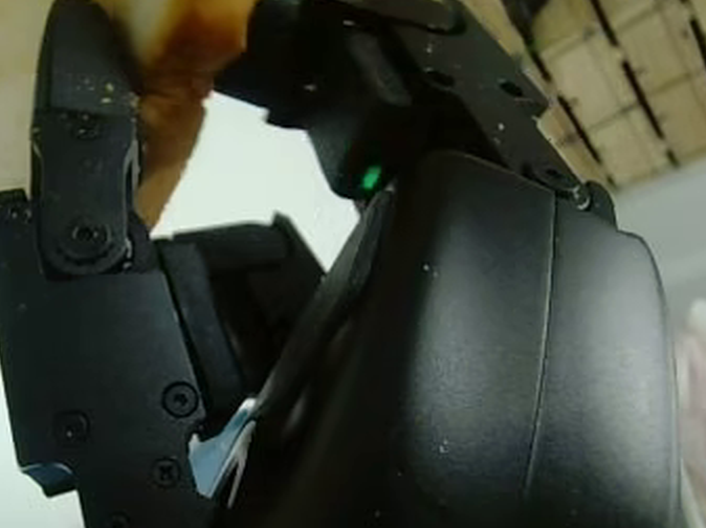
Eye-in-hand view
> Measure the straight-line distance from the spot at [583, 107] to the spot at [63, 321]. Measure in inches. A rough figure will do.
122 inches
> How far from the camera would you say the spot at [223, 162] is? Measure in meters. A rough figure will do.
0.41 meters
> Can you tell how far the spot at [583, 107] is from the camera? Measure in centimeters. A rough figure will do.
295 centimeters
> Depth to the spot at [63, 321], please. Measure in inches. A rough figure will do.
3 inches
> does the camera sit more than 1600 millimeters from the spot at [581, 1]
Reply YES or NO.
YES
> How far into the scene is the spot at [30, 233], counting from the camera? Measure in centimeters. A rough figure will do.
7 centimeters
